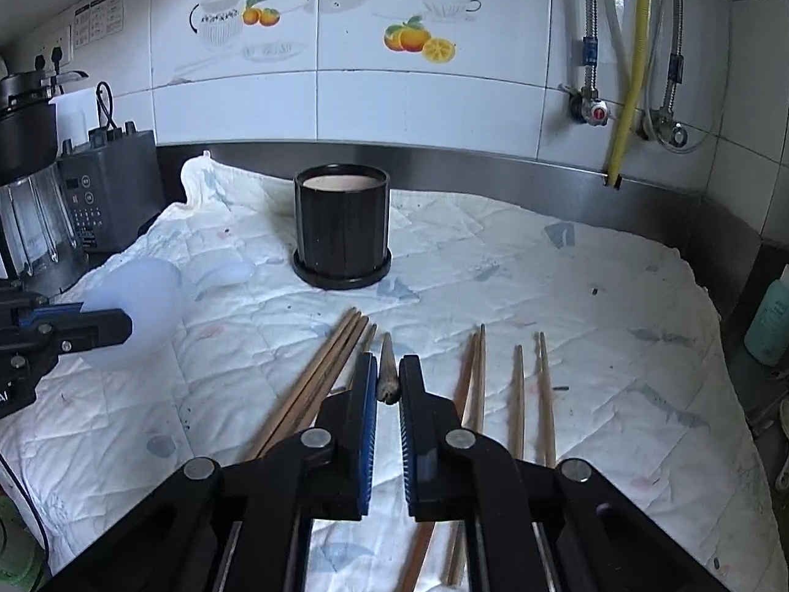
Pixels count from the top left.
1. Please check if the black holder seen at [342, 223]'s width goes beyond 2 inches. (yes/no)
Yes
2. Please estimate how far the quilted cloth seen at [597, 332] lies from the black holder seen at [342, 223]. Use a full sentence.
A straight line from the quilted cloth seen at [597, 332] to the black holder seen at [342, 223] would be 11.3 inches long.
